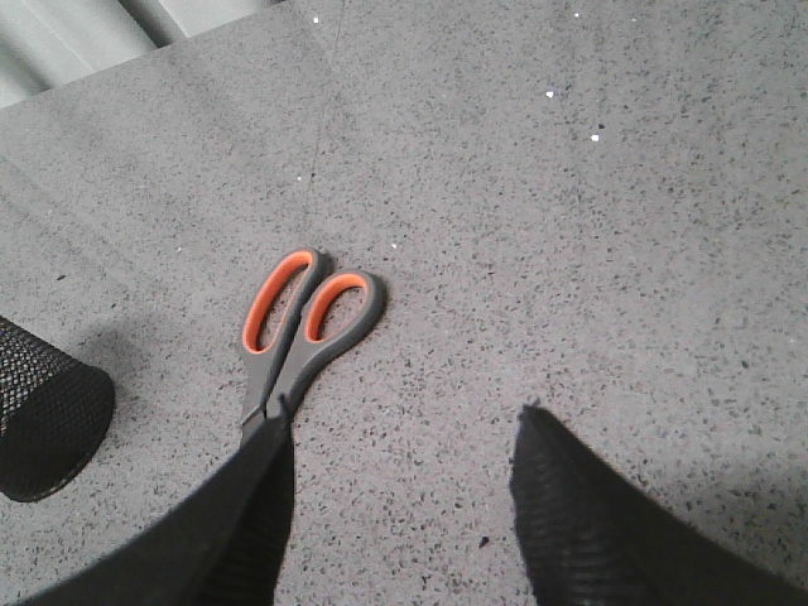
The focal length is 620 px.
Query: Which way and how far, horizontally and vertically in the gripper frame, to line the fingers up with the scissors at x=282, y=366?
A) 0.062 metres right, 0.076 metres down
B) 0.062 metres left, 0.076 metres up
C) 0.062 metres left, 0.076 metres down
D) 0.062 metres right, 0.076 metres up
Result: C
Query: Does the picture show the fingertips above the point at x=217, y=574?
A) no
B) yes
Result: B
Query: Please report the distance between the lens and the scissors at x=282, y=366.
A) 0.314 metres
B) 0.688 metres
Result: A
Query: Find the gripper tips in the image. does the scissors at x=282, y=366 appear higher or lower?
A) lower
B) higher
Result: B
